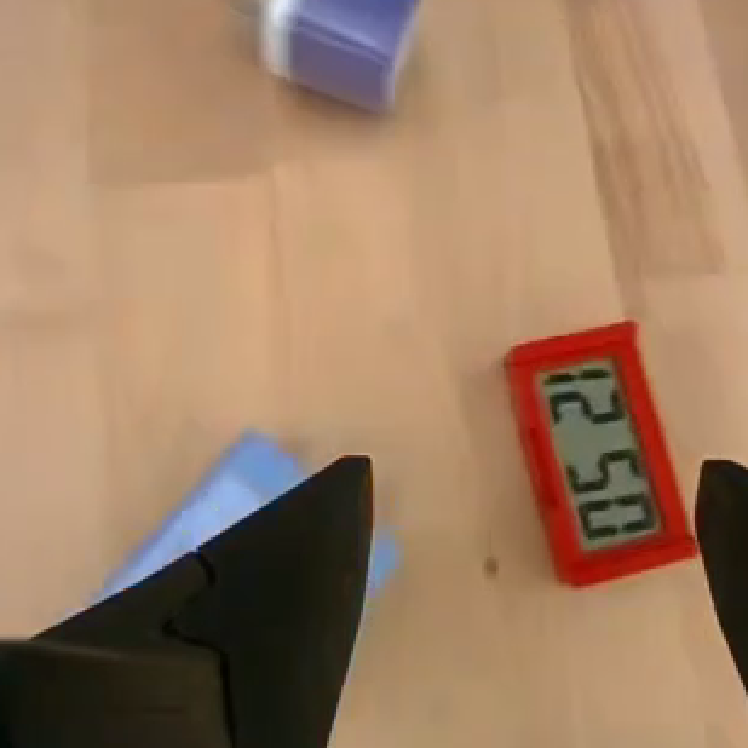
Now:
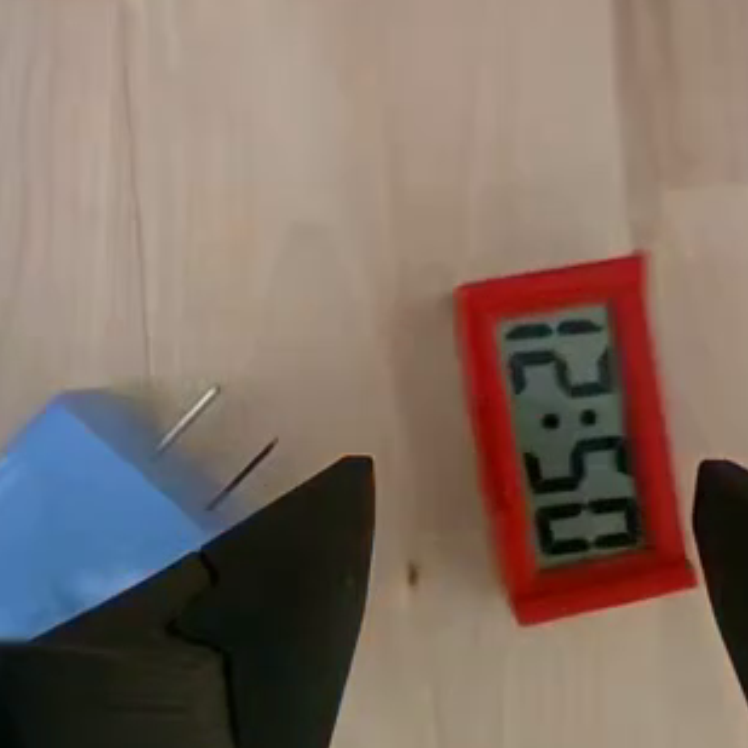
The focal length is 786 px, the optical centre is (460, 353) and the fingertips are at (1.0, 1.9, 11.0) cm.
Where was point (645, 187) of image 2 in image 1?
[629, 282]
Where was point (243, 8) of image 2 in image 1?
[349, 183]
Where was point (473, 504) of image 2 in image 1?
[530, 503]
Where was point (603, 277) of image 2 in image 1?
[607, 338]
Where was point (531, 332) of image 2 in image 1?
[561, 379]
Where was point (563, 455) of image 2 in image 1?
[593, 464]
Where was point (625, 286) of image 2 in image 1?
[624, 344]
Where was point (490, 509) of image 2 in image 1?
[543, 505]
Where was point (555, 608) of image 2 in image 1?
[597, 575]
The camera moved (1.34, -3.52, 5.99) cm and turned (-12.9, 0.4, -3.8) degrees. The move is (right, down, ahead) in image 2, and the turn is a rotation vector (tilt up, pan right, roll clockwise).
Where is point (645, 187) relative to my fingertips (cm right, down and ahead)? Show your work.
In image 1: (629, 282)
Lens distortion: small
With the camera's turn undone = (629, 282) rotated by (12.9, -0.4, 3.8) degrees = (641, 109)
Parallax in y = 109 - 187 = -78 px
Pixels from centre = 109 - 353 = -244 px
Depth = (focal length * move down - pixels from centre * move ahead) / parallax = (786 * (-3.52) - (-244) * 5.99) / (-78) = (-2766.72 - (-1461.56)) / (-78) = -1305.16 / (-78) = 16.7 cm
Right of the camera = (x - centre x) * depth / focal length = (645 - 460) * 16.7 / 786 = 3.9 cm
Down from the camera = (y - centre y) * depth / focal length = (187 - 353) * 16.7 / 786 = -3.5 cm
From the fingertips = (right, down, depth) - fingertips = (3.9, -3.5, 16.7) - (1.0, 1.9, 11.0) = (2.9, -5.4, 5.7) cm
Between the fingers? no
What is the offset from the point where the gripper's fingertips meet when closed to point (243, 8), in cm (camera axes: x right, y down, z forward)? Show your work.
In image 1: (349, 183)
Lens distortion: small
With the camera's turn undone = (349, 183) rotated by (12.9, -0.4, 3.8) degrees = (353, -23)
Parallax in x = 353 - 243 = 110 px
Pixels from centre = 353 - 460 = -107 px
Depth = (focal length * move right - pixels from centre * move ahead) / parallax = (786 * 1.34 - (-107) * 5.99) / 110 = (1053.24 - (-640.93)) / 110 = 1694.17 / 110 = 15.4 cm
Right of the camera = (x - centre x) * depth / focal length = (243 - 460) * 15.4 / 786 = -4.3 cm
Down from the camera = (y - centre y) * depth / focal length = (8 - 353) * 15.4 / 786 = -6.8 cm
From the fingertips = (right, down, depth) - fingertips = (-4.3, -6.8, 15.4) - (1.0, 1.9, 11.0) = (-5.3, -8.7, 4.4) cm
Between the fingers? no
